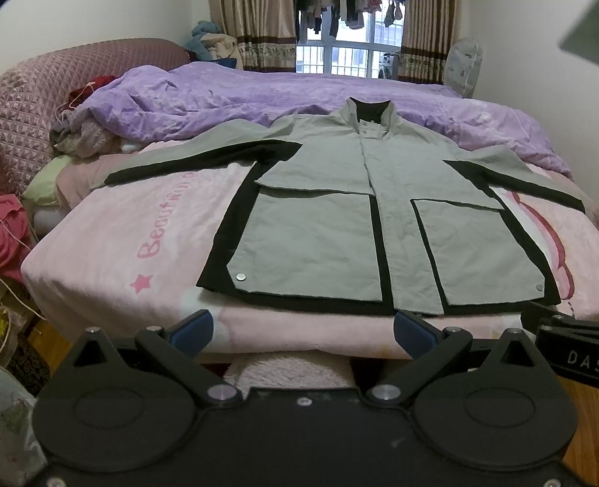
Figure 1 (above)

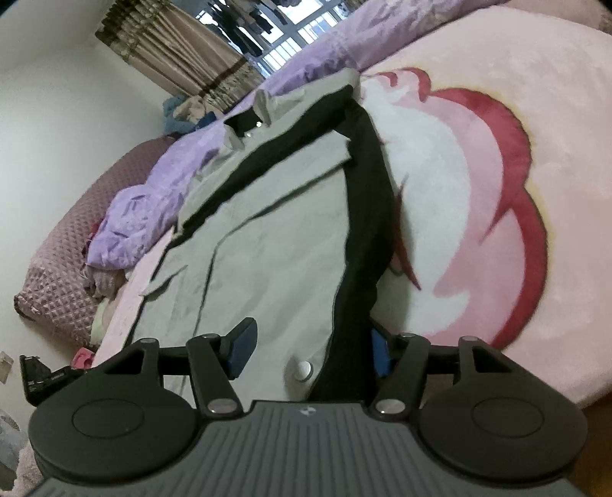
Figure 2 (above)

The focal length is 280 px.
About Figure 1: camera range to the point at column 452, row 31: 186.8 centimetres
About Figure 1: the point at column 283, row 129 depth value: 69.6 centimetres
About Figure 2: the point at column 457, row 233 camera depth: 15.5 centimetres
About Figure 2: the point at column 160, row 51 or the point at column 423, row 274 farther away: the point at column 160, row 51
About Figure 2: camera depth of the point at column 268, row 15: 253.1 centimetres
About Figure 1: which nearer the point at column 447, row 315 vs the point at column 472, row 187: the point at column 447, row 315
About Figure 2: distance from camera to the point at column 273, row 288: 22.9 centimetres
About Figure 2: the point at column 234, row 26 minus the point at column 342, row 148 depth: 204.4 centimetres
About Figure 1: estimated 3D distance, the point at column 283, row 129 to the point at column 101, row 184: 49.9 centimetres
